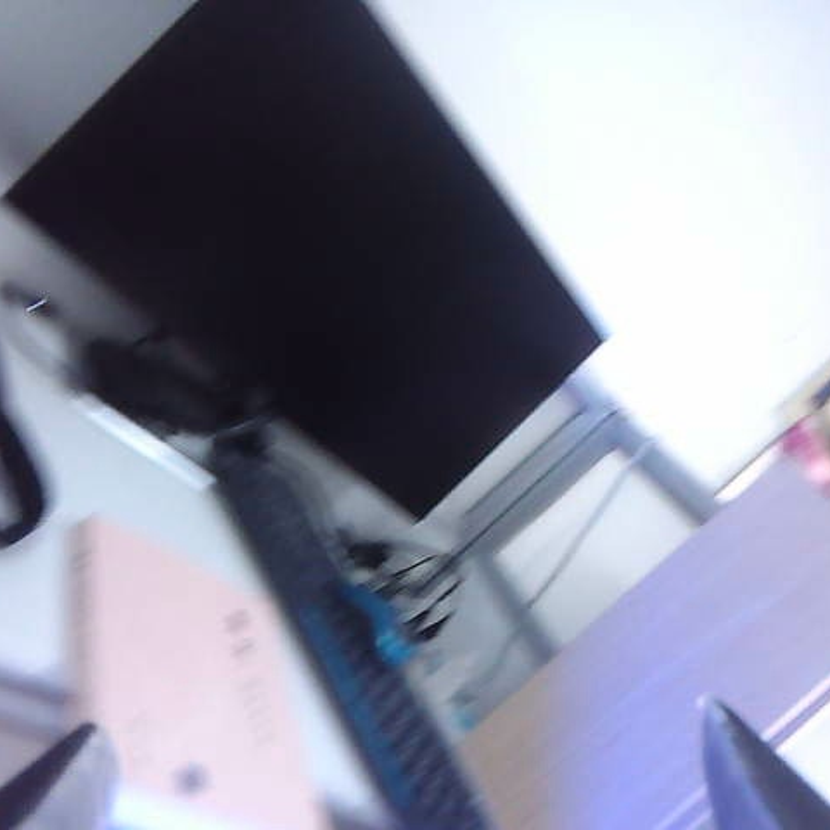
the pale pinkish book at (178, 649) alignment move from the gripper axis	left: 17.7 centimeters, then down: 27.8 centimeters
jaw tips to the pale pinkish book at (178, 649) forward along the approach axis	28.7 centimeters
